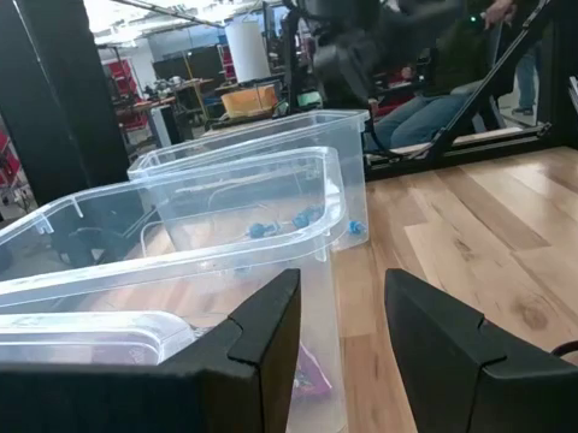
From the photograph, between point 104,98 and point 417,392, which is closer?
point 417,392

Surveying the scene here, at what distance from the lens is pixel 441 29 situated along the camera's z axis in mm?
402

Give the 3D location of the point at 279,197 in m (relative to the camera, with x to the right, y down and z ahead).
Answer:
(-0.007, -0.016, 0.331)

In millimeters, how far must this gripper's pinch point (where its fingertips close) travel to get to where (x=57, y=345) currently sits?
111

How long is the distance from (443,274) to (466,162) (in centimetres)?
36.0

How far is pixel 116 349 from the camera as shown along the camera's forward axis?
0.457ft

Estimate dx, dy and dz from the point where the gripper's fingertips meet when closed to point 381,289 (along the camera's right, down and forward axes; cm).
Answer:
(7.5, 5.3, 27.6)

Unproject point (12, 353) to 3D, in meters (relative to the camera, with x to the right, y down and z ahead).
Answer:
(-0.105, 0.052, 0.154)

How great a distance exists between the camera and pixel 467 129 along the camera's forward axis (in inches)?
28.04

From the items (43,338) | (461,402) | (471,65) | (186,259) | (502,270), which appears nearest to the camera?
(461,402)

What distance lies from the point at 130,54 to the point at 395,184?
4.829m

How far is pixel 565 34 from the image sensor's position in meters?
0.573

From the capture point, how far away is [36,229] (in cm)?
34.1

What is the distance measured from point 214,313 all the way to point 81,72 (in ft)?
10.999

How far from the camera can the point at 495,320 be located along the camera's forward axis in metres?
0.307

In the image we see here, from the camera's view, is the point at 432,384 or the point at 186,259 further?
the point at 186,259

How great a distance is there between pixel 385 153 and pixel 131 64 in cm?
474.5

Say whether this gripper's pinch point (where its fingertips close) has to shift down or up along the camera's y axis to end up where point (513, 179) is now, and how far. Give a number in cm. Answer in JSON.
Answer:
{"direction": "up", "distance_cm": 7.5}

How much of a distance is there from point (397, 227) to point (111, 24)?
16.728ft

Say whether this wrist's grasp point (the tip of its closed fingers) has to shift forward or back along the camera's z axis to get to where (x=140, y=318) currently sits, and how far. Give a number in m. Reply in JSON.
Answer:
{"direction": "forward", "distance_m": 0.030}

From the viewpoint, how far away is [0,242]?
30.4 centimetres

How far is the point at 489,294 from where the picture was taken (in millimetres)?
338

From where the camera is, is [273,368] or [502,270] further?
[502,270]

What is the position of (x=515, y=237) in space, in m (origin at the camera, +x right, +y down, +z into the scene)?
(0.250, 0.023, 0.413)

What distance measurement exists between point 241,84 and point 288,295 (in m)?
2.105

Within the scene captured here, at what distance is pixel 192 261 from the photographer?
0.563 ft

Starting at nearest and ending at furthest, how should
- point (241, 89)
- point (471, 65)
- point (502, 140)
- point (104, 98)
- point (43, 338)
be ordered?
point (43, 338) → point (502, 140) → point (471, 65) → point (241, 89) → point (104, 98)
